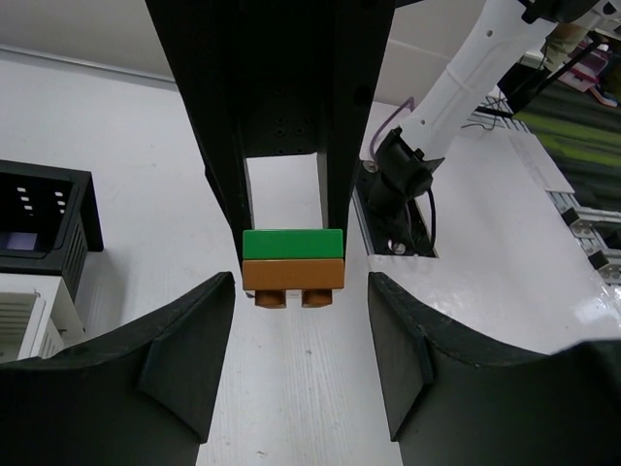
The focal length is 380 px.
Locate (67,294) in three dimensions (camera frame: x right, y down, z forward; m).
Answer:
(-0.201, 0.046, 0.307)

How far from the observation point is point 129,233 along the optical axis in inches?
18.38

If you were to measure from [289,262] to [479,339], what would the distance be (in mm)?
60

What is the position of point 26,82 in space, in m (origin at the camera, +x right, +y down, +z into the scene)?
(-0.418, -0.228, 0.548)

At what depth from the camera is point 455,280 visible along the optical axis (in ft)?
1.981

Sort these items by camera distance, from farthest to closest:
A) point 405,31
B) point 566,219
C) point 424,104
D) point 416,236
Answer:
point 566,219, point 405,31, point 416,236, point 424,104

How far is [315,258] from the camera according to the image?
4.75 inches

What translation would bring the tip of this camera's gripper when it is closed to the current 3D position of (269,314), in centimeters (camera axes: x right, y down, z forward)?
(-4.8, 7.7, 31.9)

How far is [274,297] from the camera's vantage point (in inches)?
4.79

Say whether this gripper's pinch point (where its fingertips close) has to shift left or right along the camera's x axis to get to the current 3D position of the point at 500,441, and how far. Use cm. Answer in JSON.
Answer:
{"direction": "right", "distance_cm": 3.1}

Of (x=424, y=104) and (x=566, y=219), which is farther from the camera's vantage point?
(x=566, y=219)

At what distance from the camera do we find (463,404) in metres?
0.055

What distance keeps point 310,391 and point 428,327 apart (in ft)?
1.233

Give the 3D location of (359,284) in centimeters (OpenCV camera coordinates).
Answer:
(6.5, 6.6, 53.9)

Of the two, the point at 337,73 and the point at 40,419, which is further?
the point at 337,73

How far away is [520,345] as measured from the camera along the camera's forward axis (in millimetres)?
569

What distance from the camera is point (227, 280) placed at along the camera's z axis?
14.4cm

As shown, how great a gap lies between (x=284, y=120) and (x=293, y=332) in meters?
0.333

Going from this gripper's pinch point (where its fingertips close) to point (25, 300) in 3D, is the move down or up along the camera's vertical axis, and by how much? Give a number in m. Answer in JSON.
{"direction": "down", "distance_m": 0.030}

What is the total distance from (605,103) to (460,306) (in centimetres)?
449.6

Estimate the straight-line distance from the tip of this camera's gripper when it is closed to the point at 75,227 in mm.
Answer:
258

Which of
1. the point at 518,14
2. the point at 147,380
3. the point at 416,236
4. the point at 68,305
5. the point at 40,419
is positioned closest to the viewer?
the point at 40,419

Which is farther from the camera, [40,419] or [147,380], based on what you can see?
[147,380]

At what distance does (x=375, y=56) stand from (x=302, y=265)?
0.259ft

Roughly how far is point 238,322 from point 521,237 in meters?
0.572

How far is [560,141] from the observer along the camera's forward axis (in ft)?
9.779

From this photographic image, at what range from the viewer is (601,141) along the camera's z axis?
3257 millimetres
